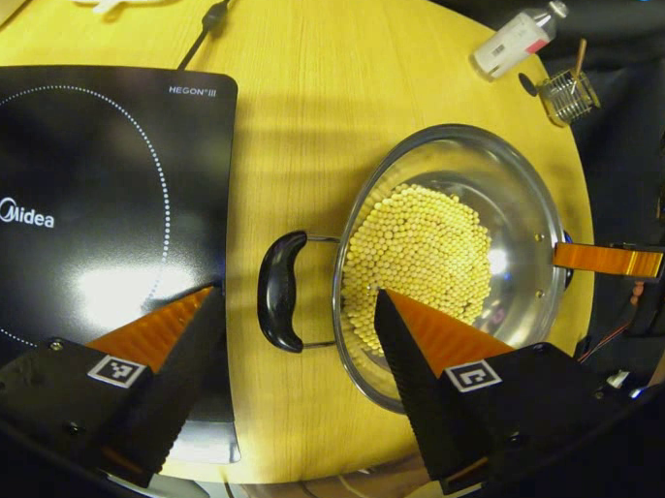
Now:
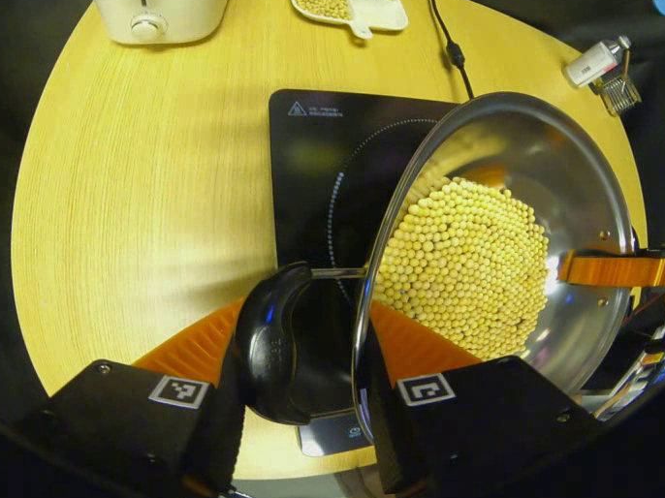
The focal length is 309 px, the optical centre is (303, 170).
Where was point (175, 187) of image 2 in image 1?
hidden
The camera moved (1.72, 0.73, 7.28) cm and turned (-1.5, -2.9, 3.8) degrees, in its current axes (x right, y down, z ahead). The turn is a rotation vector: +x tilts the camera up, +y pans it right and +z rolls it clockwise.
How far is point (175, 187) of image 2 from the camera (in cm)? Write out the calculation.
In image 1: hidden, so can't triangulate
Estimated depth ≈ 18.7 cm
